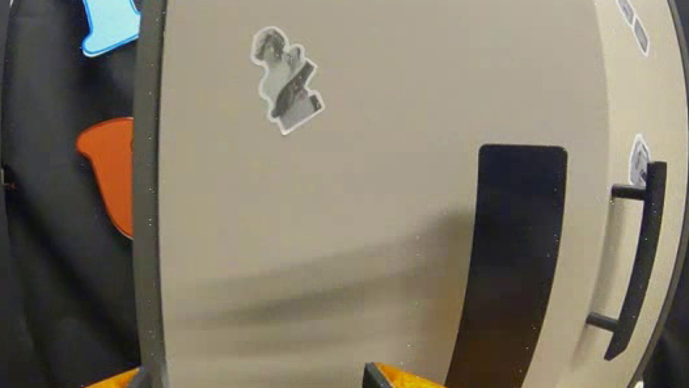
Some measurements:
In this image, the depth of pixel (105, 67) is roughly 29.9 inches.
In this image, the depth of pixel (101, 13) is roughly 28.7 inches.
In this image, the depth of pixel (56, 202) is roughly 30.1 inches.
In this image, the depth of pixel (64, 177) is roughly 30.0 inches.
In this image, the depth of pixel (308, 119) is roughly 8.0 inches.
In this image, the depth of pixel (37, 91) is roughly 27.9 inches.
